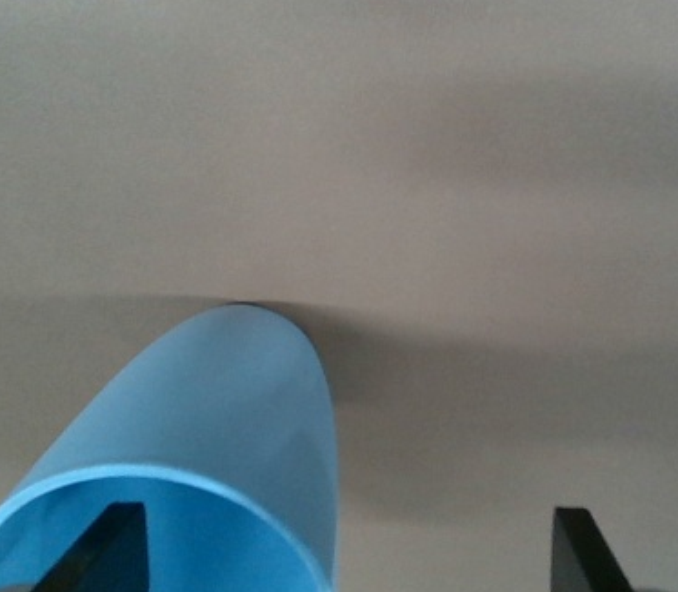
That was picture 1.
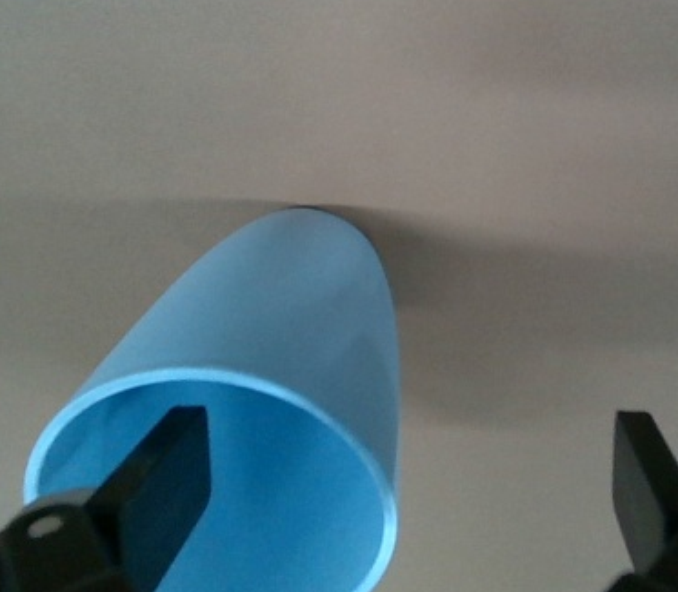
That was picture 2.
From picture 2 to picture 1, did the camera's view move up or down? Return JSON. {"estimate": "up"}
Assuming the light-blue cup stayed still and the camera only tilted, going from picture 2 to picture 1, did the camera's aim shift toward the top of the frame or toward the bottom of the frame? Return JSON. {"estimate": "toward the top of the frame"}
